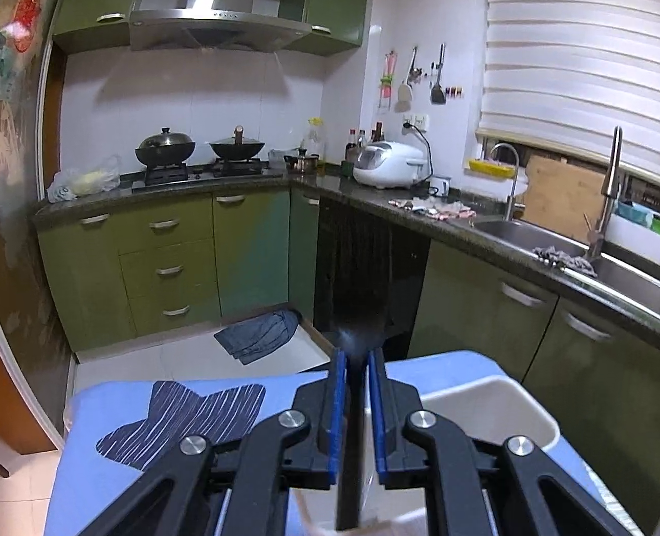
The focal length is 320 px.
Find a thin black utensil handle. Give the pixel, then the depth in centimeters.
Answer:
(349, 484), 9.1 centimeters

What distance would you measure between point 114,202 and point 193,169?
1.904 feet

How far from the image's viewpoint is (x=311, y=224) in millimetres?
1433

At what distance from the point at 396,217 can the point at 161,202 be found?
987 millimetres

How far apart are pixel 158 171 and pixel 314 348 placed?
123.7 centimetres

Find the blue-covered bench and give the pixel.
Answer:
[103, 484]

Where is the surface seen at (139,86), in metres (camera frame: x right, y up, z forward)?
(-1.112, 1.043, 1.337)

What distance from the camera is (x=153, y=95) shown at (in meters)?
1.412

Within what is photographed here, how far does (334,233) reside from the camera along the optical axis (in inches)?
50.57

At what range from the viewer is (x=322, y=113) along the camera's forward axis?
202.0cm

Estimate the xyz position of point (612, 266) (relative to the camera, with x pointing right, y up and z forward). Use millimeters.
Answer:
(860, 17, 676)

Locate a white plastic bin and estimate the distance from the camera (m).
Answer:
[491,407], 0.169 m

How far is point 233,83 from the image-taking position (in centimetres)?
164.3

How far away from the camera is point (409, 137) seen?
1551 millimetres

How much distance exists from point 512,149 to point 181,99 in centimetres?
178.5

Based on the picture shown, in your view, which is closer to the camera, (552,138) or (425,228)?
(425,228)

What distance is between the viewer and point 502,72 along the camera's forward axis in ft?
3.566

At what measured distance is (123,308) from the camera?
127.5 cm

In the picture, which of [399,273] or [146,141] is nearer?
[399,273]

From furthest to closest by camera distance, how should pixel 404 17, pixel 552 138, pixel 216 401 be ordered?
1. pixel 404 17
2. pixel 552 138
3. pixel 216 401
